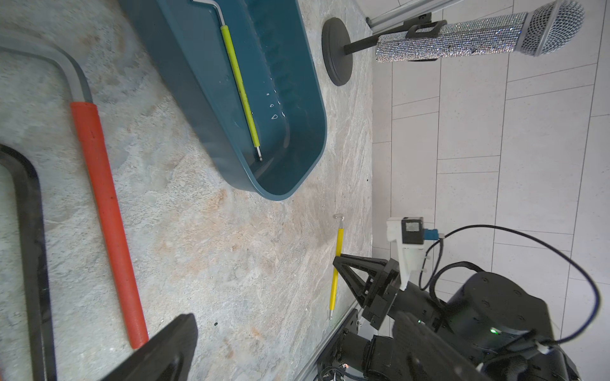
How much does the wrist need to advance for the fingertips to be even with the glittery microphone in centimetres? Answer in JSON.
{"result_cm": 23.5}
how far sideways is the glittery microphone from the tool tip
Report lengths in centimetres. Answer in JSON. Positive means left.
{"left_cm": -27.1}
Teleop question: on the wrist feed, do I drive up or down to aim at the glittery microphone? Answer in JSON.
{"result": "up"}
